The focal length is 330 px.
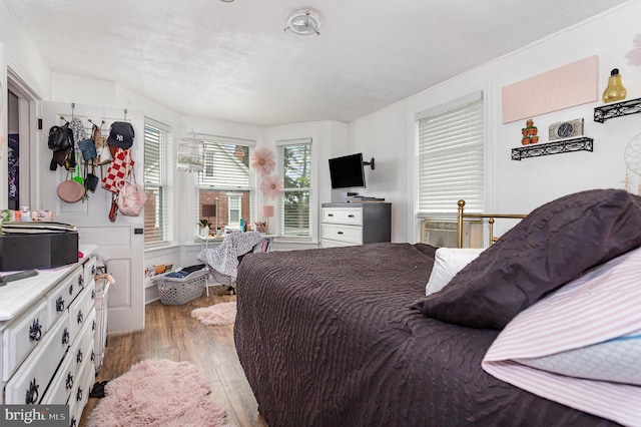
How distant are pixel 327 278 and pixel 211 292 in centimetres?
353

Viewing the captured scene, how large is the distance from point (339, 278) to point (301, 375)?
40 centimetres

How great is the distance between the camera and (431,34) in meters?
2.55

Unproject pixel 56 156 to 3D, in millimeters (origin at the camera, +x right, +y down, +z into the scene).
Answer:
(-2209, -474, 2783)

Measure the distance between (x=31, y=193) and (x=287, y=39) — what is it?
2.43m

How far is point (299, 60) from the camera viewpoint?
300 cm

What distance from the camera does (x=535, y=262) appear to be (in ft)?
2.28

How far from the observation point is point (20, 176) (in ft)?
8.87

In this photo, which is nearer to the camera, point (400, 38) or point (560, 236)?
point (560, 236)

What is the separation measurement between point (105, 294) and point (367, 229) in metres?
2.62

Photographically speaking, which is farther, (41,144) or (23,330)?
(41,144)

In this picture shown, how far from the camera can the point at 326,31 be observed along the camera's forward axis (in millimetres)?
2508

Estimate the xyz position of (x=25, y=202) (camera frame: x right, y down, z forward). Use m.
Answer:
(-2.39, -0.09, 2.70)

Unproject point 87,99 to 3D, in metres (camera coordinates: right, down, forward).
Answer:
(-2.37, -1.15, 3.38)

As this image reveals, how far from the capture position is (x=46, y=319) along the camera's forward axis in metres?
1.21

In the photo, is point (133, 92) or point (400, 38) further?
point (133, 92)

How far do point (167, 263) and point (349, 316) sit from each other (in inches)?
158

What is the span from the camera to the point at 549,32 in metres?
2.55

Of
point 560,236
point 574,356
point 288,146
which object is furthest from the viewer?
point 288,146

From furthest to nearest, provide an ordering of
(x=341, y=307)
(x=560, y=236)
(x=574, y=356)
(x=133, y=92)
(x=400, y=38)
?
1. (x=133, y=92)
2. (x=400, y=38)
3. (x=341, y=307)
4. (x=560, y=236)
5. (x=574, y=356)

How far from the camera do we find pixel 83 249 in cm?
206

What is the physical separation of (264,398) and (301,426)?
1.47 ft

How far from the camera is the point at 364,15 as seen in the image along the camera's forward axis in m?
2.30
